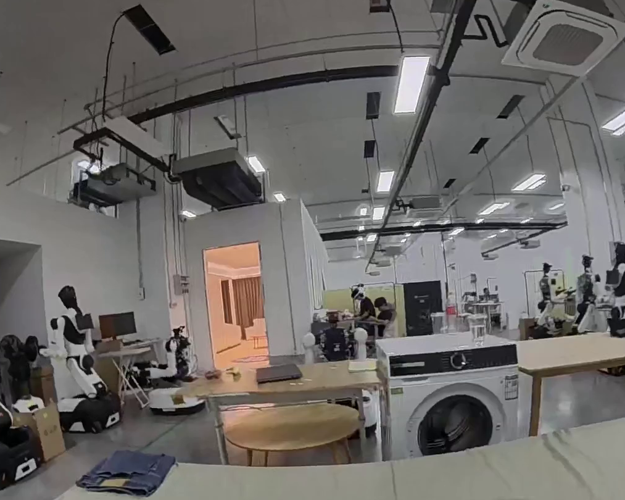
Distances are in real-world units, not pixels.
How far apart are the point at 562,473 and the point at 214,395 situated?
4.498 ft

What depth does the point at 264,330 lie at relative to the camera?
637.7 cm

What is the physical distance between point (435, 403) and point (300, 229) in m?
5.33

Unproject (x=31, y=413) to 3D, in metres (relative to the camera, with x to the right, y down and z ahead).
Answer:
(-2.314, 1.159, 2.029)

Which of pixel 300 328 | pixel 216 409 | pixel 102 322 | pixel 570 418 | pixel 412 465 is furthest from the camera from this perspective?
pixel 300 328

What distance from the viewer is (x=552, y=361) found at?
4.231ft

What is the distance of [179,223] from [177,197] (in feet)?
1.69

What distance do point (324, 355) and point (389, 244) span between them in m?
5.41

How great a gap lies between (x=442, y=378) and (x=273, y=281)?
5231 millimetres

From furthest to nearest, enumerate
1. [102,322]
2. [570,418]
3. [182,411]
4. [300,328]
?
[300,328], [102,322], [182,411], [570,418]

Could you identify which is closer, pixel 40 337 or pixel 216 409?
pixel 216 409

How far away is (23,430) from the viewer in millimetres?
1833

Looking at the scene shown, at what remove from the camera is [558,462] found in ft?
2.26

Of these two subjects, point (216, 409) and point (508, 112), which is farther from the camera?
point (508, 112)

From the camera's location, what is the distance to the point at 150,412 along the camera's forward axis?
11.499 ft

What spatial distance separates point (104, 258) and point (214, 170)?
7.483ft

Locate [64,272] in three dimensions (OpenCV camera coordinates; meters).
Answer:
(-3.533, 0.122, 4.263)

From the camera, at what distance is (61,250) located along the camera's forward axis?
14.054 feet

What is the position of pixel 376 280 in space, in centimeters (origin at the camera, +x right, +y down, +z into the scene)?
(141.6, 65.0, 769.8)

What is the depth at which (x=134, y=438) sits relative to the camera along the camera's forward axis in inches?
103.55

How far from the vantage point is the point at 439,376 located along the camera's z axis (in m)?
1.29

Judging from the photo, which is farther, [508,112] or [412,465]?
[508,112]

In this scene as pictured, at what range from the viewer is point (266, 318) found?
6.26m
